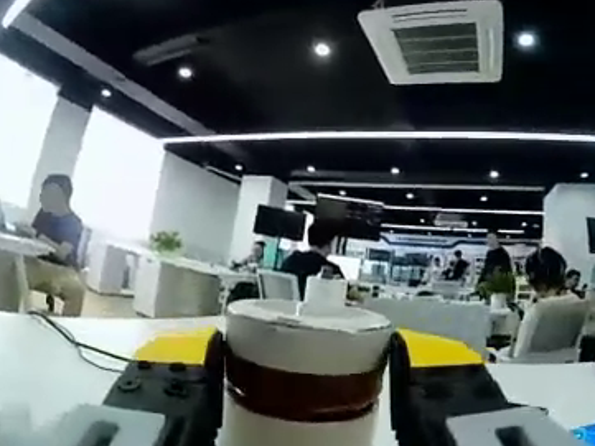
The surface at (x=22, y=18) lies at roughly 2.3 m from the camera.
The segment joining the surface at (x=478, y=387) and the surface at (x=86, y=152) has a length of 5.1 m.
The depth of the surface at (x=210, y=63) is 3.3 m.
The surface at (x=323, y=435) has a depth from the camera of 0.1 m.
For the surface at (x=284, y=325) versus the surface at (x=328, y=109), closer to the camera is the surface at (x=284, y=325).
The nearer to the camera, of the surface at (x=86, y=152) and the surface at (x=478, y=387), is the surface at (x=478, y=387).
